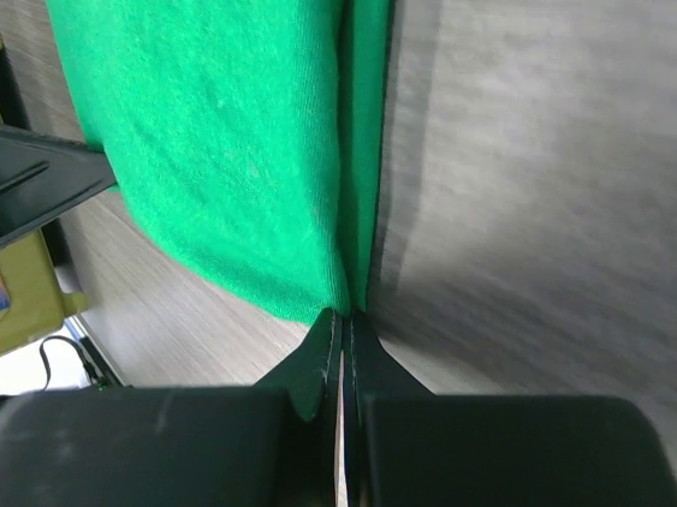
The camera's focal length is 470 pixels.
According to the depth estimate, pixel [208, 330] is 259 mm from the camera.
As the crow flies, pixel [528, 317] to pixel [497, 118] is 44 mm.
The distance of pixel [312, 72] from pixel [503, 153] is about 50 mm.
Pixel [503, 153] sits 95 mm from the camera.
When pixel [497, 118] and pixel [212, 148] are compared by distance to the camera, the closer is pixel [497, 118].
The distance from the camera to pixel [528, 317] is 103 mm.
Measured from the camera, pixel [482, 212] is 104 mm away.
